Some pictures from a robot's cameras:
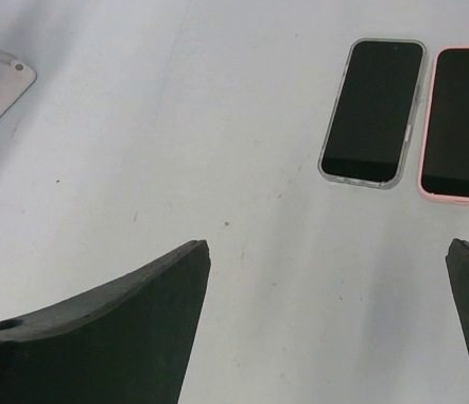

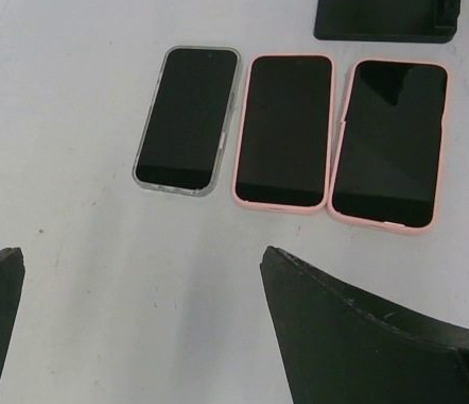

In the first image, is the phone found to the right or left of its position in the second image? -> Right.
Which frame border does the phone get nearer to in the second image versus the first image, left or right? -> Left.
